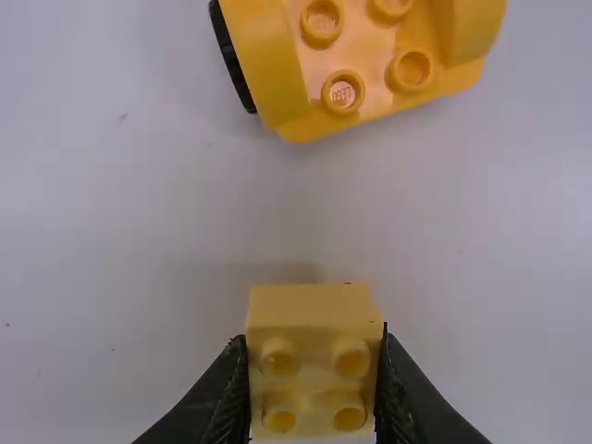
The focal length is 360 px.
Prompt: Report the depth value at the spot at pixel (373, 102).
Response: Roughly 8.5 cm from the viewpoint.

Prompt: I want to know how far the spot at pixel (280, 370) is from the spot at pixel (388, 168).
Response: Around 6.3 cm, point to point.

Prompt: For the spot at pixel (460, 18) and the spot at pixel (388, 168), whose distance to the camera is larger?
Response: I'd go with the spot at pixel (388, 168).

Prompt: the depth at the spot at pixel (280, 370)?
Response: About 8.3 cm.

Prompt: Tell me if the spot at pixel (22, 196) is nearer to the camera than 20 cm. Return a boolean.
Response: true

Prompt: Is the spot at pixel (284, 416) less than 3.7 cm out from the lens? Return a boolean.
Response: false

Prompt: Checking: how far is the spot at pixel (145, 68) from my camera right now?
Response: Close to 9.9 cm.

